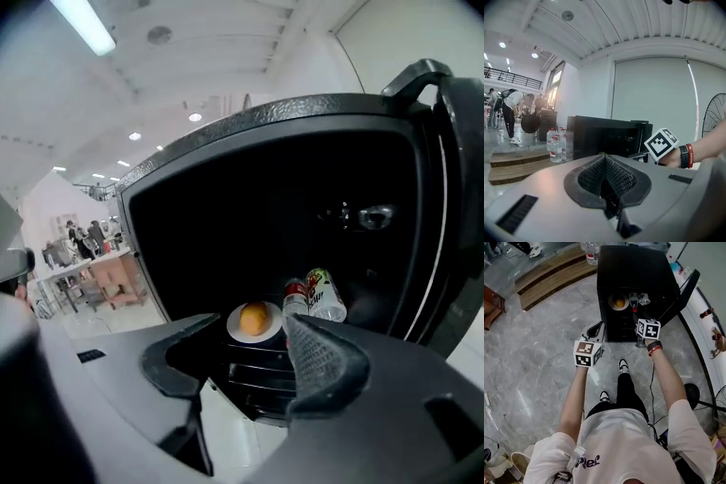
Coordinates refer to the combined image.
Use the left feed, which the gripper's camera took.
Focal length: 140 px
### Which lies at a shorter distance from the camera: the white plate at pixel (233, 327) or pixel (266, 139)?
Pixel (266, 139).

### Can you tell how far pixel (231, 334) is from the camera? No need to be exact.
0.35 metres.

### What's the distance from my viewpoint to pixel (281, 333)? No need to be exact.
0.32 metres.

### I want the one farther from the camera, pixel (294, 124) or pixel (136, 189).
Pixel (136, 189).

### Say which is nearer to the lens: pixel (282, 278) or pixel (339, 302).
Pixel (339, 302).

